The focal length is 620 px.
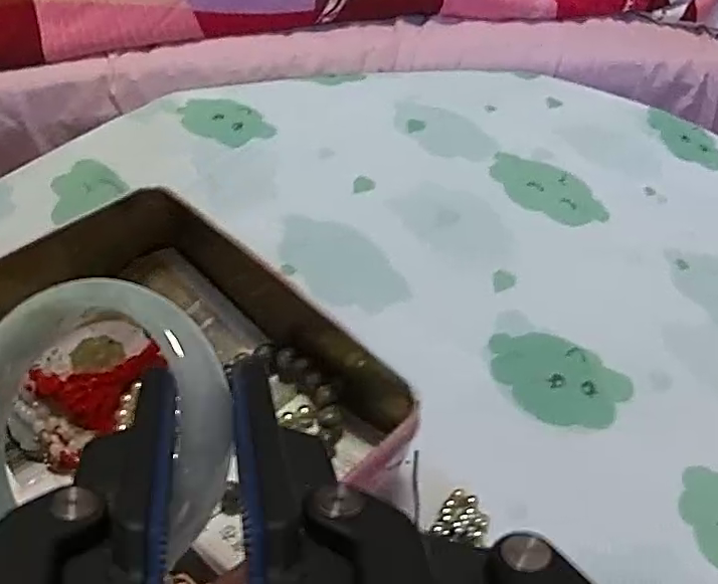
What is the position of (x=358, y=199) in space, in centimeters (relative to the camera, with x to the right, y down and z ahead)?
(0.0, -4.7, 31.5)

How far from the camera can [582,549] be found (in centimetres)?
20.2

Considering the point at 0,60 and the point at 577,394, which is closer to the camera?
the point at 577,394

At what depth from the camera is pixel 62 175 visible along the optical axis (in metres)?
0.300

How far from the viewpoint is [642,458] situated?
226mm

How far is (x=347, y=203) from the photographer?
313mm

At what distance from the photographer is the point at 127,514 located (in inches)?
3.02

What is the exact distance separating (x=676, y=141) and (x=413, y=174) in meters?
0.188

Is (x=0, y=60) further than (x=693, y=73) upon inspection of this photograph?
No

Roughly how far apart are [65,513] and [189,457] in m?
0.043

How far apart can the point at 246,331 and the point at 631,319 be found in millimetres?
178

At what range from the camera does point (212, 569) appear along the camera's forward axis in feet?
0.598

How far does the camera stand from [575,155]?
34.8cm

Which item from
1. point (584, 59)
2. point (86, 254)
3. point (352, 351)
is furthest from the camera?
point (584, 59)

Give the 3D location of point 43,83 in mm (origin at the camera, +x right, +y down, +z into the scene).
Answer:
(-385, -260, 663)

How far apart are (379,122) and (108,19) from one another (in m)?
0.516

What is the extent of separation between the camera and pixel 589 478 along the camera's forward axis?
221mm

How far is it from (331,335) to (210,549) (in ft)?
0.272

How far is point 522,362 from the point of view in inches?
10.05

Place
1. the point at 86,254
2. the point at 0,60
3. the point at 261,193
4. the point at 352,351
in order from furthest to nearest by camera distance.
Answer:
the point at 0,60, the point at 261,193, the point at 86,254, the point at 352,351

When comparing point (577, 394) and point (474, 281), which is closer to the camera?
point (577, 394)

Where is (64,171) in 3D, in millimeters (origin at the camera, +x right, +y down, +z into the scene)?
(-158, -65, 302)

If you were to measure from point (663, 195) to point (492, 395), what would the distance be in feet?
0.588
